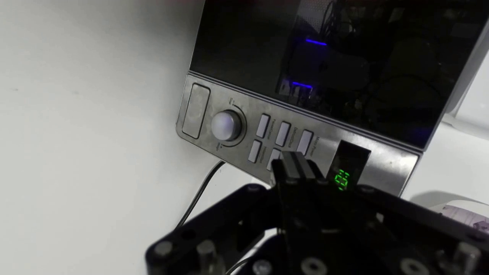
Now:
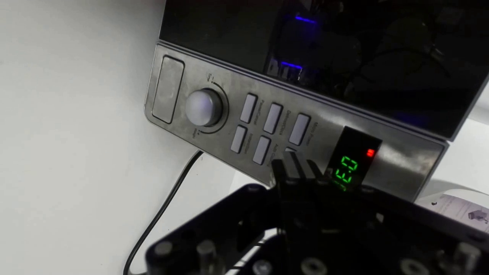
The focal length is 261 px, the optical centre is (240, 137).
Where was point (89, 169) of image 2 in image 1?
[130, 176]
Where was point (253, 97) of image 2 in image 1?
[266, 117]
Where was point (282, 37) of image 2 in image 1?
[290, 69]
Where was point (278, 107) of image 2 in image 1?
[287, 124]
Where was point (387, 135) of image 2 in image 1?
[374, 146]
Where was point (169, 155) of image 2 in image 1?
[193, 167]
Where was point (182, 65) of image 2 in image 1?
[208, 91]
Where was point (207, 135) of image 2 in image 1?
[228, 148]
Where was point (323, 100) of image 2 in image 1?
[323, 119]
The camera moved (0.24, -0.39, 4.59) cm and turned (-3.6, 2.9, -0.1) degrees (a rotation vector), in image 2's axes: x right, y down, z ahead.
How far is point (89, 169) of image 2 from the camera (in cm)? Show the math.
Match in image 1: (130, 176)
Lens distortion: small
Corrected for the turn = (130, 176) rotated by (3.6, -2.9, 0.1) degrees = (115, 160)
Disparity in x = 115 - 89 = 26 px
Pixels from centre = 115 - 240 = -125 px
Depth = (focal length * move right - pixels from centre * move ahead) / disparity = (261 * 0.24 - (-125) * 4.59) / 26 = (62.64 - (-573.75)) / 26 = 636.39 / 26 = 24.5 cm
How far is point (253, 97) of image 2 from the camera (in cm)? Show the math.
Match in image 1: (266, 117)
Lens distortion: small
Corrected for the turn = (266, 117) rotated by (3.6, -2.9, 0.1) degrees = (253, 101)
Disparity in y = 101 - 97 = 4 px, too small to triangulate
Depth ~ 20.1 cm
